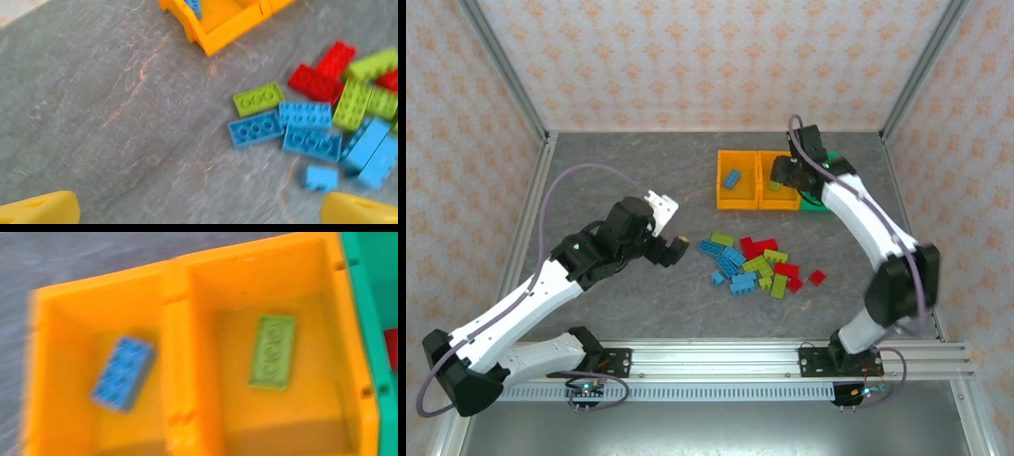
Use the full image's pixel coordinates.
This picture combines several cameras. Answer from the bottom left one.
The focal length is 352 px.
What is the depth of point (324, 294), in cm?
29.0
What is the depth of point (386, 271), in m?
0.287
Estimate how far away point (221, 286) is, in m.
0.289
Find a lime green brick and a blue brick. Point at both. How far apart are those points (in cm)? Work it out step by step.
Lime green brick: pixel (272, 351), depth ~ 30.1 cm
Blue brick: pixel (123, 372), depth ~ 31.3 cm
Offset across the image ~ 13.3 cm
Depth offset = 31.3 - 30.1 = 1.2 cm
Straight-line distance = sqrt(offset across the image**2 + depth offset**2) = sqrt(13.3**2 + 1.2**2) = 13.4 cm
